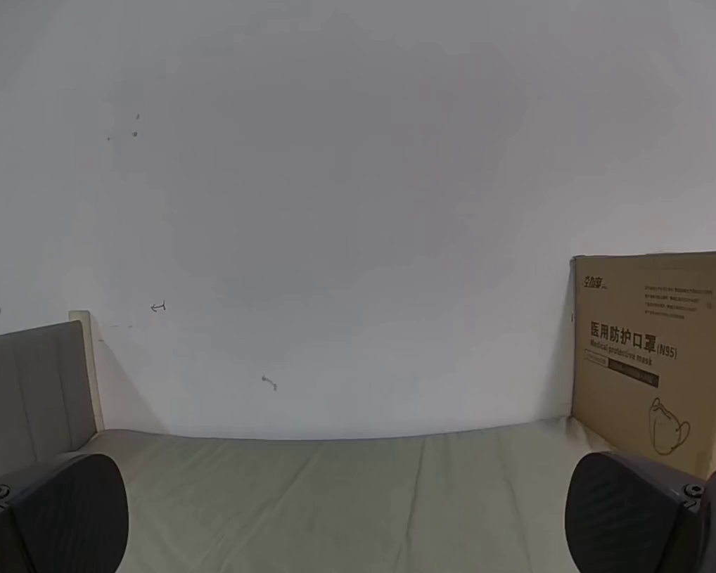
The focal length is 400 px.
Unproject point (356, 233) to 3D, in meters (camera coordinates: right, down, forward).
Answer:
(-0.003, -0.148, 1.100)

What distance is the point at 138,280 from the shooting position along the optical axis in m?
1.097

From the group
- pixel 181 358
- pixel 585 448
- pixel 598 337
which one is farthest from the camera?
pixel 181 358

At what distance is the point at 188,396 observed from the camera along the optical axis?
1115 mm

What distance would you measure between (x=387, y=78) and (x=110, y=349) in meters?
1.205

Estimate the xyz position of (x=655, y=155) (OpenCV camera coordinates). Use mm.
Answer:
(1039, -437, 1087)

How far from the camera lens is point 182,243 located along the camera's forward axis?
1094mm

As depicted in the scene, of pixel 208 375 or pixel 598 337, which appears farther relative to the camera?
pixel 208 375

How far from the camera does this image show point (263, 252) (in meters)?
1.099

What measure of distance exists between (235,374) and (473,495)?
0.725 metres

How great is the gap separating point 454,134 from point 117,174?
1048mm

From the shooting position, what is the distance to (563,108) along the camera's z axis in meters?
1.081

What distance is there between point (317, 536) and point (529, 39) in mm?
1484

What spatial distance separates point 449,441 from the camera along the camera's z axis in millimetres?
1040

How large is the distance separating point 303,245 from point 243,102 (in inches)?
18.65

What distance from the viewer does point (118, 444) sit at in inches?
38.70

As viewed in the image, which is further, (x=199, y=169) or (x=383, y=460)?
(x=199, y=169)

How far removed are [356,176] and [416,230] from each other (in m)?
0.224

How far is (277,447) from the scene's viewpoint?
1041 millimetres

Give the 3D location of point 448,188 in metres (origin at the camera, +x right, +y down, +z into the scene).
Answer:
(0.259, -0.277, 1.096)

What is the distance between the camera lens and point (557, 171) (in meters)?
1.093

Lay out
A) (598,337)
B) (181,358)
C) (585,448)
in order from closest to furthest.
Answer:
(585,448), (598,337), (181,358)

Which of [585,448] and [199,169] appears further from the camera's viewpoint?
[199,169]
